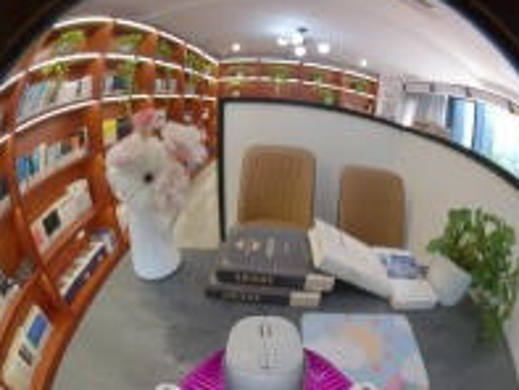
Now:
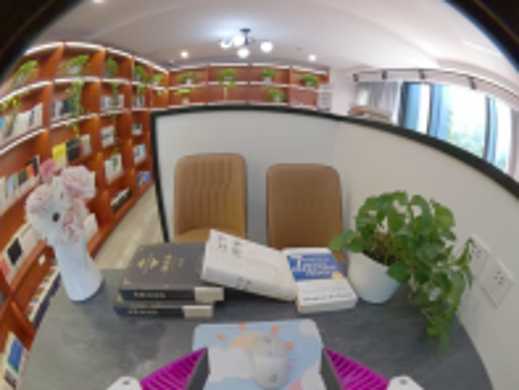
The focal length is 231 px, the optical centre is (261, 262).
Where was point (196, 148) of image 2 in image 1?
[264, 139]
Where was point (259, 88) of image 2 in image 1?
[311, 87]
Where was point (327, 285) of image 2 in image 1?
[414, 285]
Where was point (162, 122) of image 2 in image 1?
[229, 109]
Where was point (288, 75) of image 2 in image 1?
[339, 77]
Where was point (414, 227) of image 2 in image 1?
[492, 241]
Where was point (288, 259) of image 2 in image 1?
[379, 257]
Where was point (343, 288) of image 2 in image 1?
[426, 289]
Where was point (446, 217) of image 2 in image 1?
[510, 235]
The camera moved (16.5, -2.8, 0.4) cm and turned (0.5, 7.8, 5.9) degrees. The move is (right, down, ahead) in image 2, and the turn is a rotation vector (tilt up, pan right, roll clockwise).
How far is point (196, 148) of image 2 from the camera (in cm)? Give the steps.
Same point in image 1: (264, 139)
Lens distortion: too large to triangulate
Depth ~ 122.8 cm
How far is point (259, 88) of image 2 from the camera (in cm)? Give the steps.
Same point in image 1: (311, 87)
Lens distortion: too large to triangulate
Depth ~ 342.1 cm
